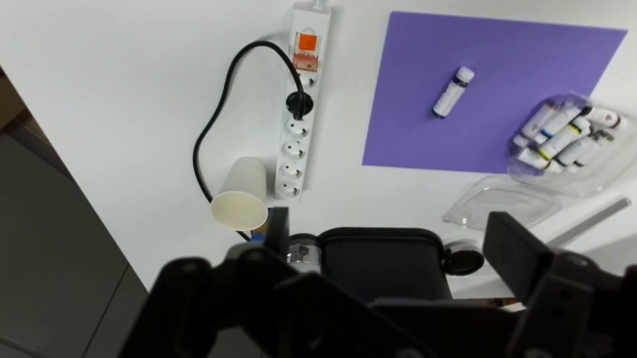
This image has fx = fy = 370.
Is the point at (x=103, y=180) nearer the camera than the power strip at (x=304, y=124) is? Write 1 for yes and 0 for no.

0

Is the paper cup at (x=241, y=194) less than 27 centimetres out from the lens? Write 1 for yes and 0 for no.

0

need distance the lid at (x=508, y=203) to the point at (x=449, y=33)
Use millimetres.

My estimate is 372 millimetres.

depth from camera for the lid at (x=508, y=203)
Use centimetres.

I'd estimate 70.6 centimetres.

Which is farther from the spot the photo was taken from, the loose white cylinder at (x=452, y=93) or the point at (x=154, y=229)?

That would be the point at (x=154, y=229).

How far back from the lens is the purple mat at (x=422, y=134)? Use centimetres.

Roughly 60.3 centimetres.

